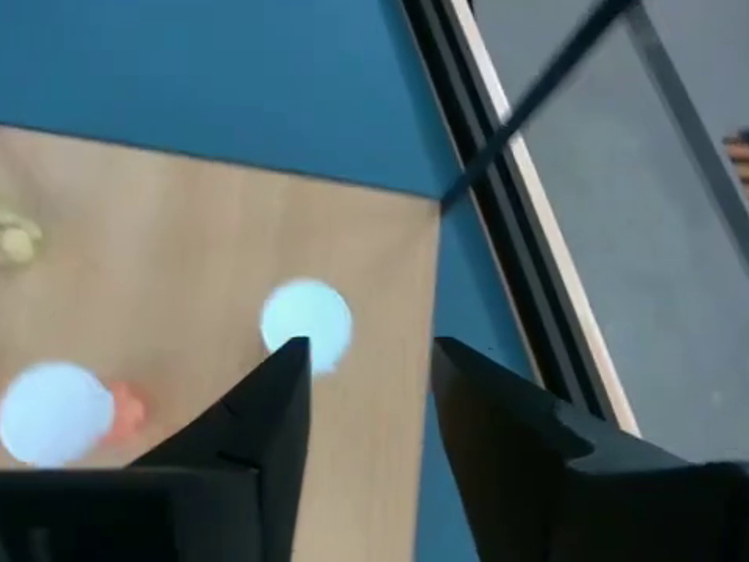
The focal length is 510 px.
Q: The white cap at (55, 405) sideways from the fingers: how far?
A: left: 84mm
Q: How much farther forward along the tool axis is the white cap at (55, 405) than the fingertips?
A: 16mm
